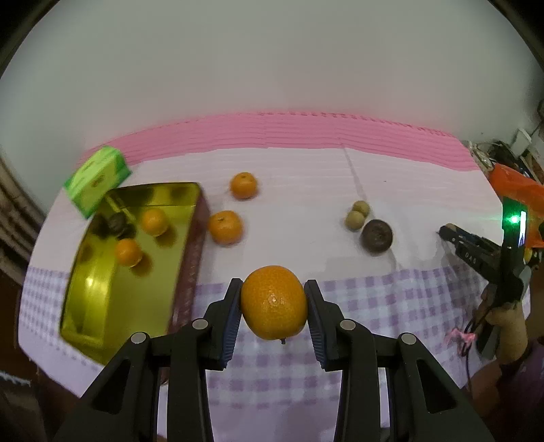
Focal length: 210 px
Question: how far the spot at pixel <136, 267> from the spot at pixel <314, 297>
Answer in mm.
Answer: 242

Question: How far away does the spot at pixel <329, 362> sit from the point where this was shot, in mm?
Answer: 61

Question: How much distance separates the camera from the spot at pixel <123, 167>, in mm?
Answer: 311

Question: Please give distance of the spot at pixel <123, 167> from the spot at pixel <309, 301>. Answer in mm.
Answer: 400

Question: Which has more distance from the camera: the spot at pixel <136, 267> or the spot at pixel <314, 297>?
Answer: spot at pixel <136, 267>

Question: distance from camera to the spot at pixel <228, 54>, in mm?
Answer: 308

Question: How far back from the lens is the spot at pixel <309, 301>, in mm?
Answer: 97

Question: Could you estimate how far the spot at pixel <368, 233> is from the camera, in mm?
Answer: 238

